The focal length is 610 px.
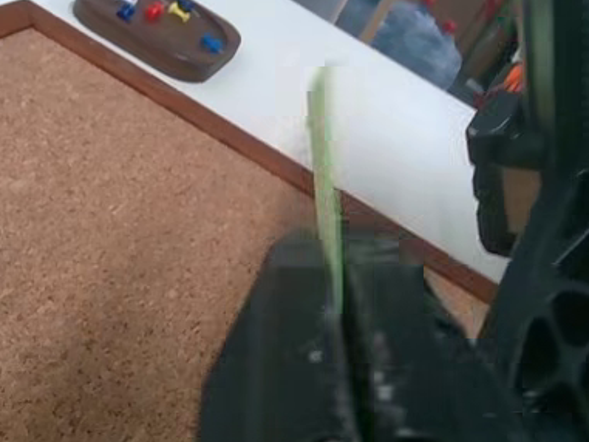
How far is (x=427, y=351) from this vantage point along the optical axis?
0.064m

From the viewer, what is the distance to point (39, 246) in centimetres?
18.4

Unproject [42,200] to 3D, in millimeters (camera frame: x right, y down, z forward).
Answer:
(-84, -7, 199)

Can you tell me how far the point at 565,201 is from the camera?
104 mm

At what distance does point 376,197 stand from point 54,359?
0.218 metres

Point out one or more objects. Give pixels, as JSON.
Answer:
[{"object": "note", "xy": [325, 166]}]

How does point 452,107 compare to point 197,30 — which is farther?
point 452,107

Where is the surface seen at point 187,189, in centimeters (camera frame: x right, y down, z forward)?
(-4.3, -1.3, 24.3)

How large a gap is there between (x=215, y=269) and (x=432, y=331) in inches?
6.12

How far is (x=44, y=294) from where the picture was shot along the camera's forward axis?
17.2 cm

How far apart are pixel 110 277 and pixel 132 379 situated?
0.037m

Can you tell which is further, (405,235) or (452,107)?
(452,107)

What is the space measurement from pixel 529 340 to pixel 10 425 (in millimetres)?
118

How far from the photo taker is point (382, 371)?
0.061m

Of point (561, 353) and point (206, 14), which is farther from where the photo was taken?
point (206, 14)

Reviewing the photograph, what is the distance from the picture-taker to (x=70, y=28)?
0.289 m

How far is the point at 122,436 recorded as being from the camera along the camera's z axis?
153mm

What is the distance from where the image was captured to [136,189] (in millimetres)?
228
